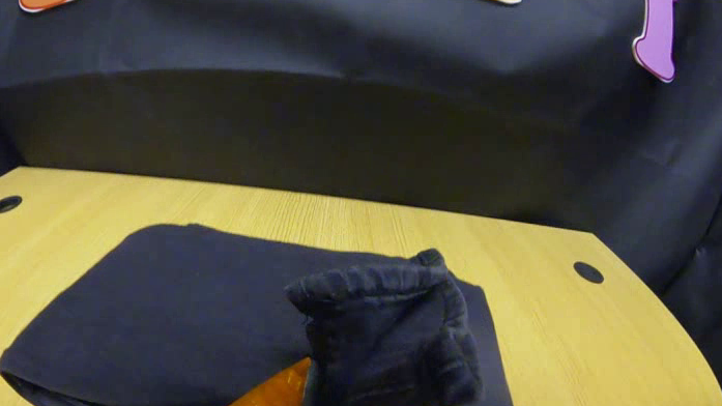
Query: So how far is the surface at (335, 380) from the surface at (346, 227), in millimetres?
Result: 302 mm
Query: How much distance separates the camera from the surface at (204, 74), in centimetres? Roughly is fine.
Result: 35 cm
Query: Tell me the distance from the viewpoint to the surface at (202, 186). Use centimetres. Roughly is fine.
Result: 43 cm
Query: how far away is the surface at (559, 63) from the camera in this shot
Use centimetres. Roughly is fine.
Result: 37 cm
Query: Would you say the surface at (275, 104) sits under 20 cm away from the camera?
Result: nope
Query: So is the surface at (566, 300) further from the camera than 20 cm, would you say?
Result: yep
